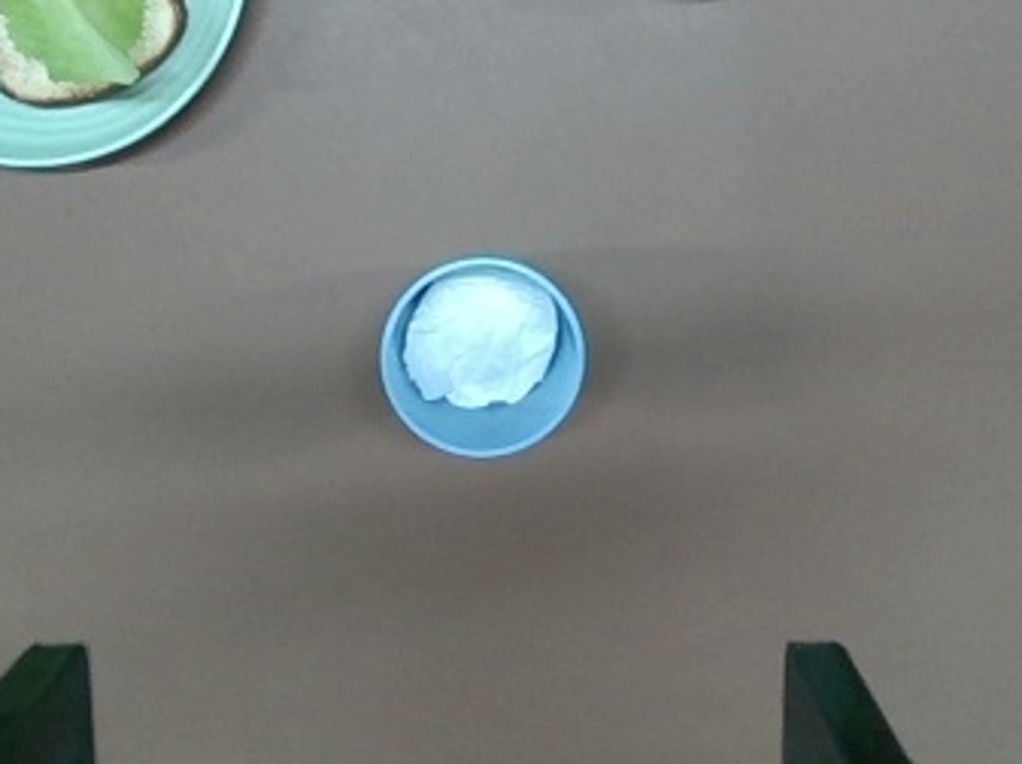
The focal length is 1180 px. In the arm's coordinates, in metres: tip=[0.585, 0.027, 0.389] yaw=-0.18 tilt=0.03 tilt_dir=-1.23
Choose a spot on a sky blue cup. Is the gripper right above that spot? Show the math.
Sky blue cup: pixel (489, 432)
Going straight down, the gripper lands at: (481, 281)
Offset right in the picture ~ 0.002 m
Offset up in the picture ~ -0.063 m
Picture right, in the arm's axes = (cos(yaw), sin(yaw)) = (cos(-0.18), sin(-0.18)) = (0.984, -0.179)
Picture up, in the arm's axes = (-sin(yaw), cos(yaw)) = (0.179, 0.984)
Move = offset right * picture right + offset up * picture up = 0.002 * (0.984, -0.179) + (-0.063) * (0.179, 0.984) = (-0.009, -0.062) m
Target = tip + move = (0.585, 0.027) + (-0.009, -0.062) = (0.576, -0.035) m
Length of the move = sqrt((-0.009)**2 + (-0.062)**2) = 0.063 m
Lined up (within 0.02 m)? 0.063 >= 0.02, so no
